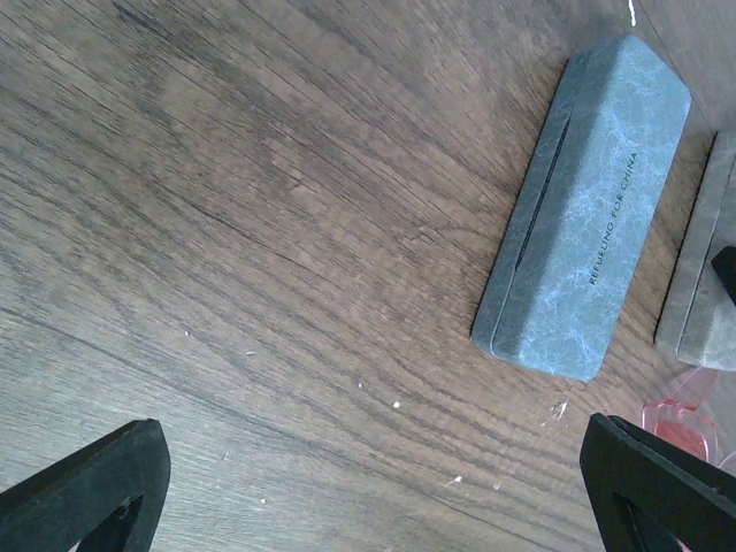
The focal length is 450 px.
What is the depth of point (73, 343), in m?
0.148
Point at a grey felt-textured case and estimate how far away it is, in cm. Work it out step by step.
Pixel: (599, 167)
Endpoints: (529, 367), (643, 44)
Span in pixels = √((643 − 529)² + (367 − 44)²) = 343 px
Physical span ≈ 15.8 cm
Distance = focal length × physical span / span in pixels = 450 × 15.8 / 343 = 20.7 cm
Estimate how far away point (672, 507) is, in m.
0.067
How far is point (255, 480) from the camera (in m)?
0.189
